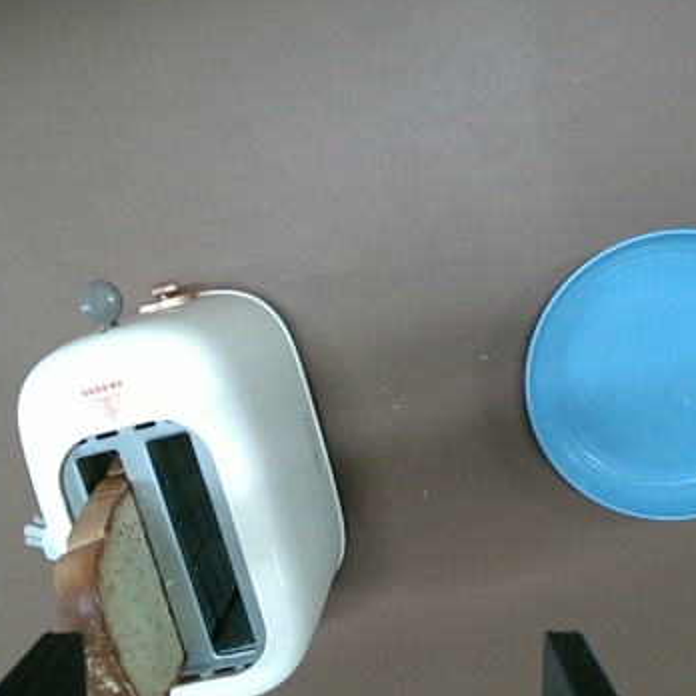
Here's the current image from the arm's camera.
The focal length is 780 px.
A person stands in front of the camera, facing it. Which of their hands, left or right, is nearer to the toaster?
right
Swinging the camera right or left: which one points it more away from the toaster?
right
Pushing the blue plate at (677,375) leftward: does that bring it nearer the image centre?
yes
